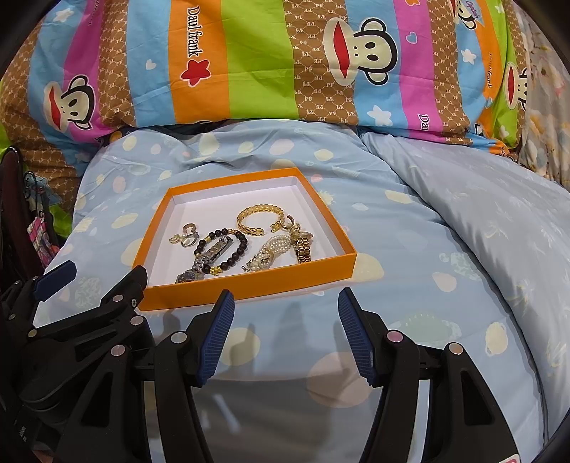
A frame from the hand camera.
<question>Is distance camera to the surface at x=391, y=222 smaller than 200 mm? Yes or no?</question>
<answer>no</answer>
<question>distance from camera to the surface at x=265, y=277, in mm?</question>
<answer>170 mm</answer>
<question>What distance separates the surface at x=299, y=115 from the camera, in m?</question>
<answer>0.433 m</answer>
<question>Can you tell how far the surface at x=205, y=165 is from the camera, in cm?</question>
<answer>37.0 cm</answer>
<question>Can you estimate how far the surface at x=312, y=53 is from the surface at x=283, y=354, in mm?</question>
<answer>531 mm</answer>
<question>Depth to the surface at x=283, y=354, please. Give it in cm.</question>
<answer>14.1 cm</answer>
